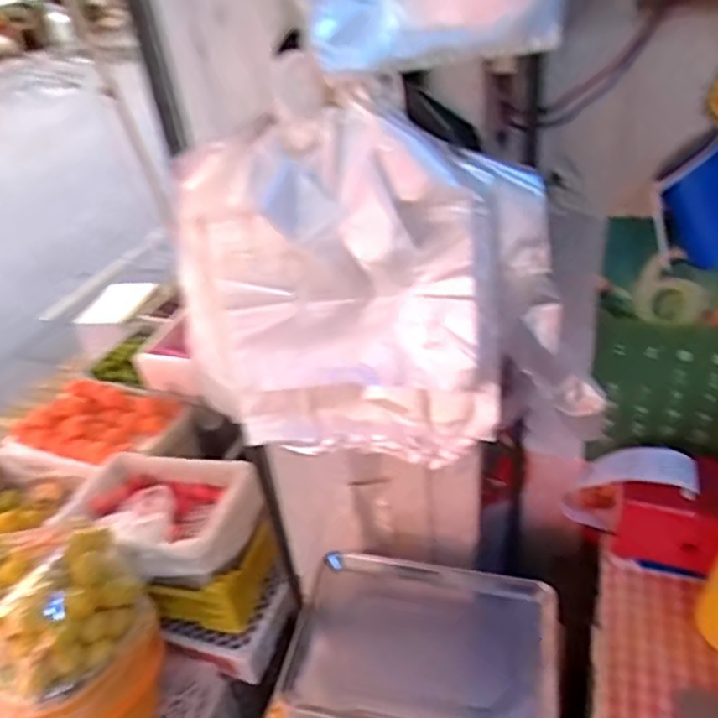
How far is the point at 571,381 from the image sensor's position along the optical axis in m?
0.683

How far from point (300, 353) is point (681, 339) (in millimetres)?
482

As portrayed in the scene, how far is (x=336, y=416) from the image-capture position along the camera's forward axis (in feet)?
2.461

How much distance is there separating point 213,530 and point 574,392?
81.1 centimetres

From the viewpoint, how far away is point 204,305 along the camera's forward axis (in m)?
0.722

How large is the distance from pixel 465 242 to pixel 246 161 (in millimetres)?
221

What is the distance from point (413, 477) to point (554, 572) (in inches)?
11.46

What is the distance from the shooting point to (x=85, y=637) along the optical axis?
1.044 m

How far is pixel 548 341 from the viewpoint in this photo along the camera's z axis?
0.656 metres

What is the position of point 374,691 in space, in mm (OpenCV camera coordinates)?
(25, 527, 1010)

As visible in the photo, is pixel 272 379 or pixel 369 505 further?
pixel 369 505

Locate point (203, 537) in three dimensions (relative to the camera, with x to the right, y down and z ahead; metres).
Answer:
(-0.299, 0.342, 1.225)

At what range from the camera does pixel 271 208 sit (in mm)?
605

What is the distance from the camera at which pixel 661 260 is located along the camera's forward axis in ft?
2.308

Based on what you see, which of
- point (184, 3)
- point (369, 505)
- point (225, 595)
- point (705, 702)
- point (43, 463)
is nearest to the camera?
point (184, 3)

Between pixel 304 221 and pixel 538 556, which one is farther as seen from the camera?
pixel 538 556

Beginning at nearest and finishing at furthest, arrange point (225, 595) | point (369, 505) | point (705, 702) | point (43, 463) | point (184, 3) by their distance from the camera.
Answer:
1. point (184, 3)
2. point (705, 702)
3. point (369, 505)
4. point (225, 595)
5. point (43, 463)

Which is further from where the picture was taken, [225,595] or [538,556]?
[225,595]

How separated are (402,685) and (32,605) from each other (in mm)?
599

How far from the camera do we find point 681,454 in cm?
82.8

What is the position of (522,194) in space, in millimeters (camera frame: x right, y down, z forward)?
(155, -157, 607)

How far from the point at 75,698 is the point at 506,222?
1.000 meters

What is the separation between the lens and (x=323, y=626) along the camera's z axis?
102.0 cm
